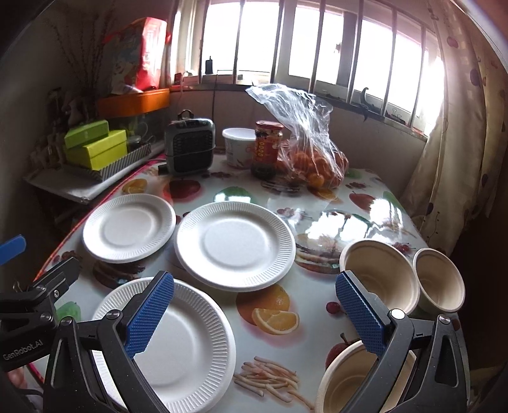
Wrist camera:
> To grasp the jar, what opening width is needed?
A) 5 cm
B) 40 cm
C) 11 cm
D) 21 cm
A
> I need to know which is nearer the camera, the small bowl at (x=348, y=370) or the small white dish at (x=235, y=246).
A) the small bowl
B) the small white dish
A
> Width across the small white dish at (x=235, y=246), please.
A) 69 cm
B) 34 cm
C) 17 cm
C
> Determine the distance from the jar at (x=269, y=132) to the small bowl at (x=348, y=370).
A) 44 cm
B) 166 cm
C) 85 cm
A
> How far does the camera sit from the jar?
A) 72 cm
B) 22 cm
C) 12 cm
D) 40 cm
D
